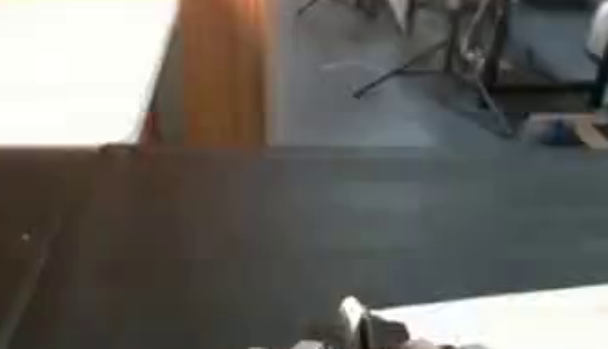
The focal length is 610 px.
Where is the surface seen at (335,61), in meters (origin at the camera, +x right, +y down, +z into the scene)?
(0.148, -0.517, 2.798)

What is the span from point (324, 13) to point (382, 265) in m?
3.141

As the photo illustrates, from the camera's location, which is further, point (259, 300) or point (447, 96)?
point (447, 96)

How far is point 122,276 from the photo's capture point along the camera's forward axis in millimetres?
368

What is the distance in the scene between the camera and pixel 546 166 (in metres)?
0.492

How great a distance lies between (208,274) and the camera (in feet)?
1.221

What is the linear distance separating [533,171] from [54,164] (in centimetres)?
37.5

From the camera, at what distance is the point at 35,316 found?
13.37 inches

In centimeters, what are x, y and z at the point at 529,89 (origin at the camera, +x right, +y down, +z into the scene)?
(95.7, -36.0, 253.3)

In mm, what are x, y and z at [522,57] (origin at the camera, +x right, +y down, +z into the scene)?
(1081, -574, 2960)

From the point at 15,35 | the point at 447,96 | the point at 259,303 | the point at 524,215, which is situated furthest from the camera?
the point at 447,96

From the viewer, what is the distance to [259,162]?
0.480 m

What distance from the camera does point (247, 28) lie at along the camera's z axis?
3.026 feet

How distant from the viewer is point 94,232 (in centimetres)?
40.2

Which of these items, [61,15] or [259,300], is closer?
[259,300]

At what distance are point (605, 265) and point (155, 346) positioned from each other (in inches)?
11.31

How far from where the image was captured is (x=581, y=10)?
11.965 ft

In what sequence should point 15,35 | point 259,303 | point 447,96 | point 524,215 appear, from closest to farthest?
point 259,303
point 524,215
point 15,35
point 447,96

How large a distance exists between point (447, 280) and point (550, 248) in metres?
0.084

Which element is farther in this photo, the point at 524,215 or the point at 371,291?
the point at 524,215

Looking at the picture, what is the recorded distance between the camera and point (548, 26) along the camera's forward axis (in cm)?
337.2

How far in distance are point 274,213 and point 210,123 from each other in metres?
0.646

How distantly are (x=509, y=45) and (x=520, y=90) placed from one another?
682 mm
